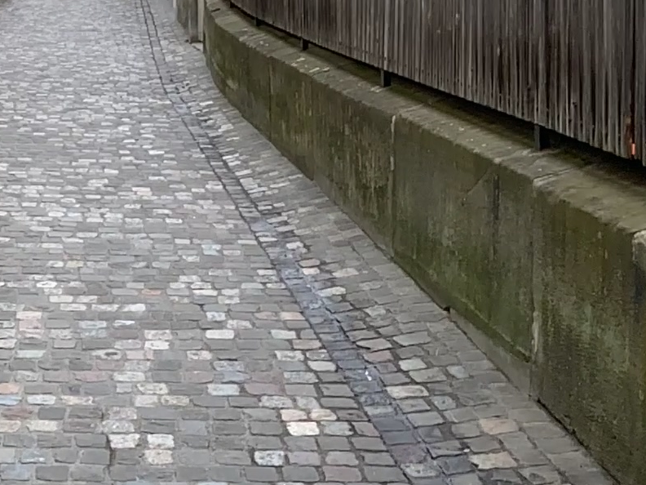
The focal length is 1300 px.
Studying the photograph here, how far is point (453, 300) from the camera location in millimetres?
4726

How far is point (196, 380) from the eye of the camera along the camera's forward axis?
4132mm

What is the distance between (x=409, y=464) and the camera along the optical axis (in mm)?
3568

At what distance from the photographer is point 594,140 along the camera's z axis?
12.4ft

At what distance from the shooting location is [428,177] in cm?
501

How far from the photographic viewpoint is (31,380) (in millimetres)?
4034

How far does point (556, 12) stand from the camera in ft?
12.8

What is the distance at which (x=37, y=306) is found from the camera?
4776 millimetres

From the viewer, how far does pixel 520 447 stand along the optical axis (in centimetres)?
369

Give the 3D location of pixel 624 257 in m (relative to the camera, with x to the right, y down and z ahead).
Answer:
(0.73, 0.03, 3.35)
